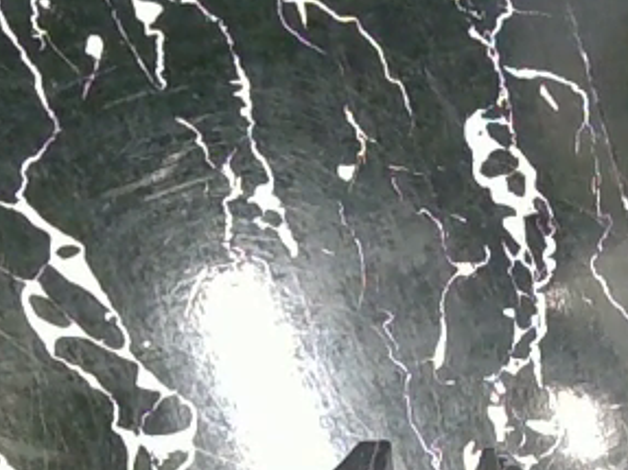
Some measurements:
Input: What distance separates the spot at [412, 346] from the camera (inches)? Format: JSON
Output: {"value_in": 12.4}
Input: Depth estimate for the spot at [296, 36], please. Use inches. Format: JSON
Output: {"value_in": 12.3}
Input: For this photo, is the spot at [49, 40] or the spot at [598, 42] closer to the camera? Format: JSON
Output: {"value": "spot at [49, 40]"}
